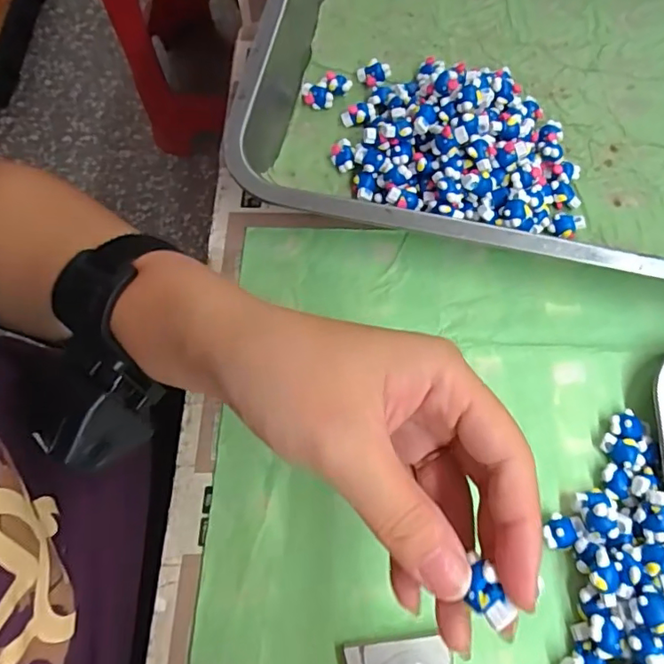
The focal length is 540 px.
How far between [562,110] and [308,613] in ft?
1.098

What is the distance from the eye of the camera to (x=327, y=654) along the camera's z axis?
269mm

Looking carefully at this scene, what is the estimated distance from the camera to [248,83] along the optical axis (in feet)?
1.035

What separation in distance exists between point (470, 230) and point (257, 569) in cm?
20.2

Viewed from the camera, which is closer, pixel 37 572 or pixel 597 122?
pixel 37 572

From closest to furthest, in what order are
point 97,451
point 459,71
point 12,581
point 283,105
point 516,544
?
1. point 516,544
2. point 12,581
3. point 97,451
4. point 459,71
5. point 283,105

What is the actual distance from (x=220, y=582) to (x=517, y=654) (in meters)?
0.144

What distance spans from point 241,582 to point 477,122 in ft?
0.889

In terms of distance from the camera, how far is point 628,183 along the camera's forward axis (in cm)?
32.2

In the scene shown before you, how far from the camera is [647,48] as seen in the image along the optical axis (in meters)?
0.333

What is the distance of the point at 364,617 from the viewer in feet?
0.895

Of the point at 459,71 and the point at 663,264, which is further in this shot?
the point at 459,71

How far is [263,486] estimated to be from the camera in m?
0.293

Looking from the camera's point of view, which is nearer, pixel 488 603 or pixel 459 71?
pixel 488 603

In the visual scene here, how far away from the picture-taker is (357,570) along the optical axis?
0.280 meters

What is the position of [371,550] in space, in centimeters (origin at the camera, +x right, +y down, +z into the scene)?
(2.2, 10.7, 28.2)

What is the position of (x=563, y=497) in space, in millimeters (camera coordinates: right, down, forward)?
(121, 84, 277)

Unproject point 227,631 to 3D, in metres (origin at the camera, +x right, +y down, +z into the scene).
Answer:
(-0.045, 0.135, 0.274)

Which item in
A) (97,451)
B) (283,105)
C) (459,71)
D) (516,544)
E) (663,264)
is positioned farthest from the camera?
(283,105)

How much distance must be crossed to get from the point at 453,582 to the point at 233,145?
0.815 ft

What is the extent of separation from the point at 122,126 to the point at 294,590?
1466 mm

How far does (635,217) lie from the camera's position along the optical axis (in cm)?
31.6

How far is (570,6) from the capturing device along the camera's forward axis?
34.6 cm
